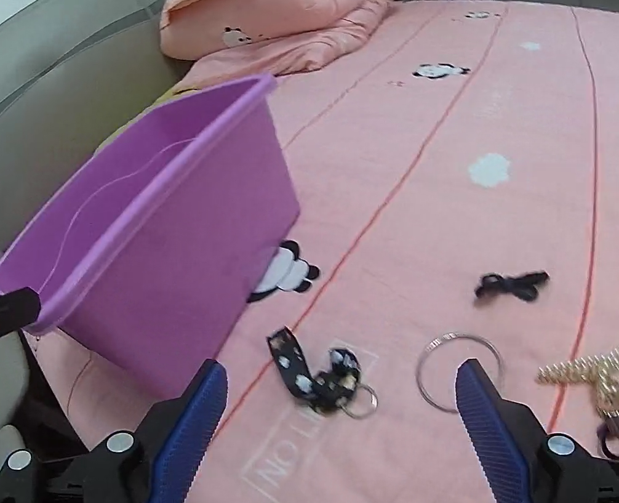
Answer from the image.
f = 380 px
depth reading for the spot at pixel <523, 427> (inches): 3
camera range to the spot at pixel <581, 344> (inches): 10
the spot at pixel <186, 367> distance from the spot at pixel <389, 240> (inches): 10
camera distance the spot at pixel <587, 152> minus the spot at pixel <186, 367> (inches): 3
camera-nearest of the spot at pixel <389, 240> and the spot at pixel <238, 479>: spot at pixel <238, 479>
the spot at pixel <226, 456> z distance from camera (inches): 11
